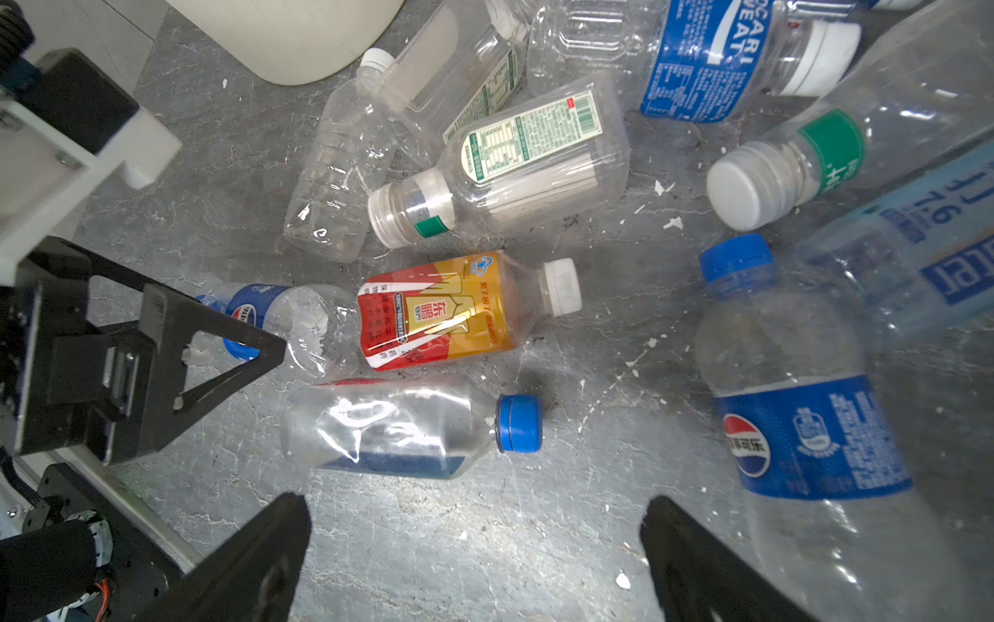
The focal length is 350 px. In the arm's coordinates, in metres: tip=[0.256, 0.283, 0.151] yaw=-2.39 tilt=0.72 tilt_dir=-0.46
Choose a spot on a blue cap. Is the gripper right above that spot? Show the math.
Blue cap: pixel (519, 409)
Spot straight below the gripper: (526, 446)
Gap right in the picture ≈ -0.003 m
Gap up in the picture ≈ 0.019 m
Picture right, in the arm's axes = (cos(yaw), sin(yaw)) = (cos(-2.39), sin(-2.39)) = (-0.731, -0.683)
Picture up, in the arm's axes = (-sin(yaw), cos(yaw)) = (0.683, -0.731)
Move = gap right * picture right + gap up * picture up = -0.003 * (-0.731, -0.683) + 0.019 * (0.683, -0.731) = (0.015, -0.012) m
Goal = tip + move = (0.256, 0.283) + (0.015, -0.012) = (0.271, 0.271) m
Length of the move = sqrt(0.015^2 + (-0.012)^2) = 0.019 m
Lined up (within 0.02 m)? 0.019 < 0.02, so yes
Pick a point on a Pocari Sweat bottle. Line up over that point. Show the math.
Pocari Sweat bottle: pixel (691, 57)
Spot straight below the gripper: (526, 446)
Gap right in the picture ≈ 0.094 m
Gap up in the picture ≈ 0.186 m
Picture right, in the arm's axes = (cos(yaw), sin(yaw)) = (cos(-2.39), sin(-2.39)) = (-0.731, -0.683)
Picture up, in the arm's axes = (-sin(yaw), cos(yaw)) = (0.683, -0.731)
Move = gap right * picture right + gap up * picture up = 0.094 * (-0.731, -0.683) + 0.186 * (0.683, -0.731) = (0.058, -0.200) m
Goal = tip + move = (0.256, 0.283) + (0.058, -0.200) = (0.314, 0.083) m
Length of the move = sqrt(0.058^2 + (-0.200)^2) = 0.208 m
Lined up already (within 0.02 m)? 0.208 >= 0.02, so no
